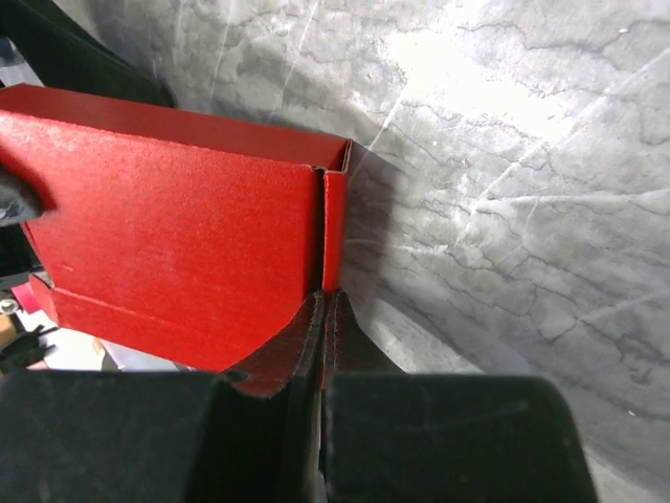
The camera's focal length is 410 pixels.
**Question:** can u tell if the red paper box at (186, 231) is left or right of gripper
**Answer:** Easy: left.

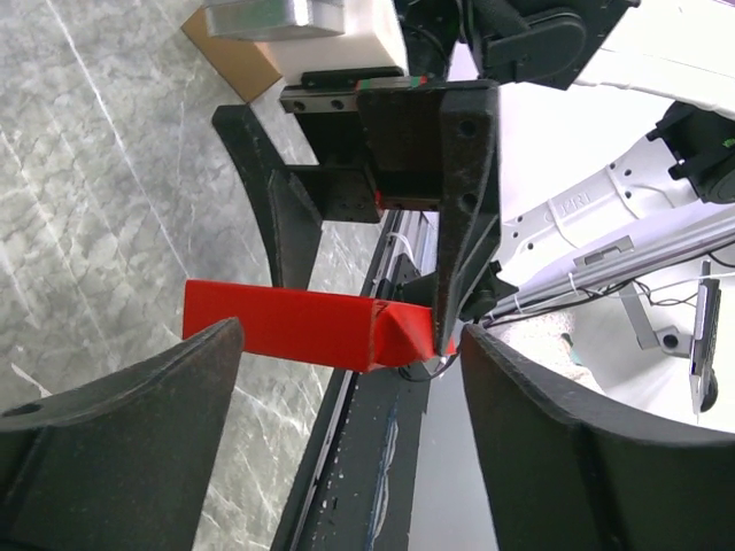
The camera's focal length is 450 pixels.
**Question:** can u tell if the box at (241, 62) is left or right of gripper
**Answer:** Easy: left.

